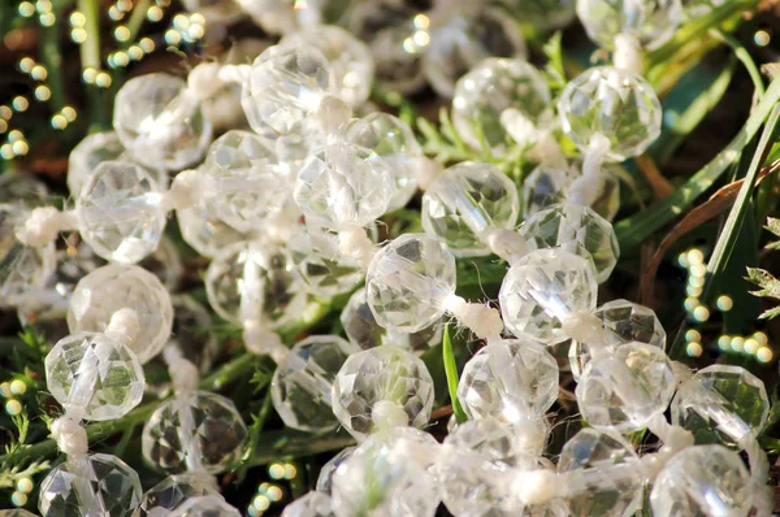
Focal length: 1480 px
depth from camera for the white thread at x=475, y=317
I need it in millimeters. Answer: Approx. 142 millimeters
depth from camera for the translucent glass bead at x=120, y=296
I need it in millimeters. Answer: Approx. 156 millimeters
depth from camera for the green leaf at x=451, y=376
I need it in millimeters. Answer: Approx. 143 millimeters
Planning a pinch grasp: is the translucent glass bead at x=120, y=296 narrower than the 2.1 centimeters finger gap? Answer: Yes
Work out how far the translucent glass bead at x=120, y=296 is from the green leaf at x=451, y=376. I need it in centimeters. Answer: Approx. 3.7 centimeters
